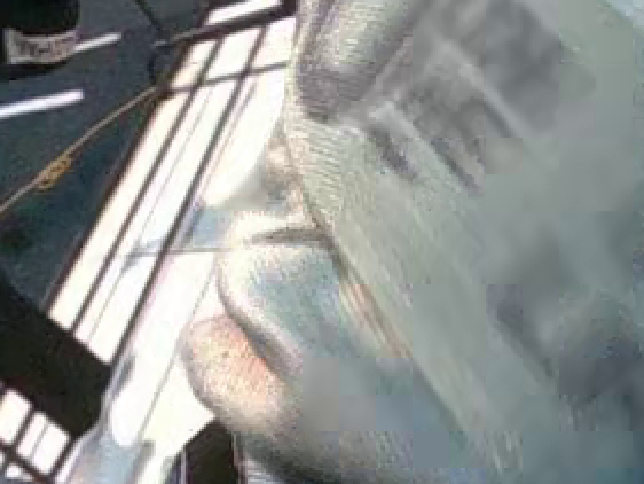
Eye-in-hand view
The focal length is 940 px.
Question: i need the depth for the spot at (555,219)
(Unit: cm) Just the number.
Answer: 7.6

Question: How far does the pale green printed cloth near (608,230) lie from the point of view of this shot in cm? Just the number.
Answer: 7.4

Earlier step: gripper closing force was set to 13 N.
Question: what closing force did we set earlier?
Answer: 13 N

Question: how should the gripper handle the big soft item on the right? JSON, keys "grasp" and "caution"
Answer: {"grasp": "pinch a fold or loose edge", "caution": "lift slowly so it doesn't snag on nearby things"}

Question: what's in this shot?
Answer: A blurry close-up of a pale grey-green fabric with darker markings filling the right side, with a bright white area crossed by dark lines and a dark surface on the left.

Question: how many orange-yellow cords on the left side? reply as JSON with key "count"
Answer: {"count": 1}

